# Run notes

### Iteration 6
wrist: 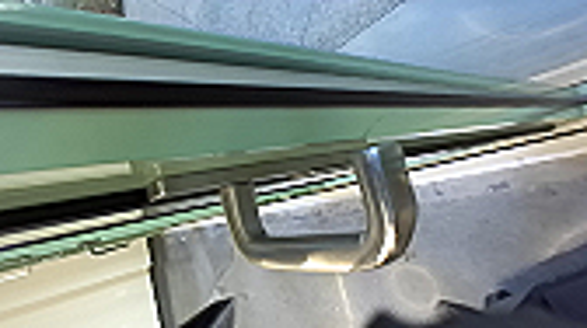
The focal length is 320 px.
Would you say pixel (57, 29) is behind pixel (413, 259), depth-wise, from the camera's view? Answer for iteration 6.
Nope
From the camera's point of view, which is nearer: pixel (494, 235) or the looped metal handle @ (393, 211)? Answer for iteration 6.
Closer: the looped metal handle @ (393, 211)

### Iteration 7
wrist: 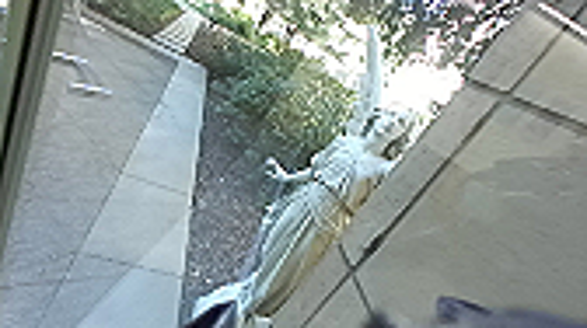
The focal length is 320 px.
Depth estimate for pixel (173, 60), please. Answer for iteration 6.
Approximately 13.9 centimeters.

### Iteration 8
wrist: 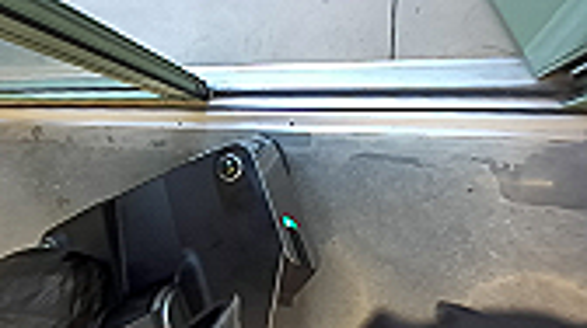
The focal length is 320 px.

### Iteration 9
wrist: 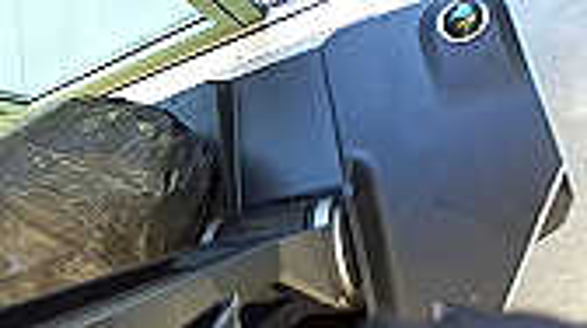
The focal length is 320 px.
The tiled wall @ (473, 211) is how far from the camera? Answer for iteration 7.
Estimated at 41.1 centimeters.
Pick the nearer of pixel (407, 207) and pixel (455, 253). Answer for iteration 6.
Pixel (407, 207) is nearer the lens.
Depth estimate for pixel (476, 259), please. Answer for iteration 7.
Roughly 38.7 centimeters from the viewpoint.
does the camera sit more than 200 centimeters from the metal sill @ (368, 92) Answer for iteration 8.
Nope
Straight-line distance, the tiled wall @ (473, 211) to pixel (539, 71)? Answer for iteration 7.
Estimated: 19.5 centimeters.
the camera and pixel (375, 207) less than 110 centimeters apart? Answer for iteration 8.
Yep
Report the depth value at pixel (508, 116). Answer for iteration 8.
Roughly 80.1 centimeters from the viewpoint.
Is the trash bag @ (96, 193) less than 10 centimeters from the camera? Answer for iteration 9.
Nope
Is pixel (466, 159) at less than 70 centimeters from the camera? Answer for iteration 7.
Yep
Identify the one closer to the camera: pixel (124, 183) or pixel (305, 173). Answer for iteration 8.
pixel (305, 173)
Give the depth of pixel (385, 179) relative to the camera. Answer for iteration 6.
12.7 centimeters from the camera.
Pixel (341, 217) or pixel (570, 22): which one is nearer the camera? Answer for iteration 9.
Pixel (341, 217), it seems.
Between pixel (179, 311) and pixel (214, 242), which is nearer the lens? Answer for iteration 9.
Pixel (179, 311) is closest.
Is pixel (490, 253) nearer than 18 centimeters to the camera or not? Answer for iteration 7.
Nope
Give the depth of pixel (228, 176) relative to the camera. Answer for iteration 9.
Roughly 52.1 centimeters.
